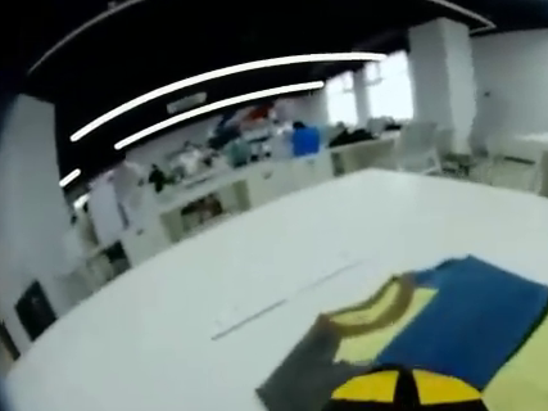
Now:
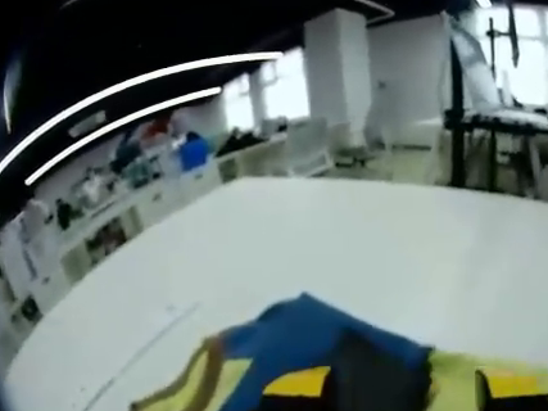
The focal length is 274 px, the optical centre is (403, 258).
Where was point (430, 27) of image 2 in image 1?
[530, 42]
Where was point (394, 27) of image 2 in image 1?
[496, 39]
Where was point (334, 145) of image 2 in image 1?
[440, 150]
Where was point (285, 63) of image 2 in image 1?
[389, 65]
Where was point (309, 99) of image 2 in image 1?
[414, 102]
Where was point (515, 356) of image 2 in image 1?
out of view
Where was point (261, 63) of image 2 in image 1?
[365, 63]
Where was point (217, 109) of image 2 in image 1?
[320, 103]
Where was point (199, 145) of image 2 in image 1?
[310, 134]
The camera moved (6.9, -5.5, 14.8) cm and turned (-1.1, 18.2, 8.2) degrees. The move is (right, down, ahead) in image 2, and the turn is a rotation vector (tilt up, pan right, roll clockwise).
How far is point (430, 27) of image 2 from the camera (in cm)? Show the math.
Same point in image 1: (530, 42)
Lens distortion: too large to triangulate
Depth ≈ 317.4 cm
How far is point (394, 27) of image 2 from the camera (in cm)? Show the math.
Same point in image 1: (496, 39)
Lens distortion: too large to triangulate
Depth ≈ 334.8 cm
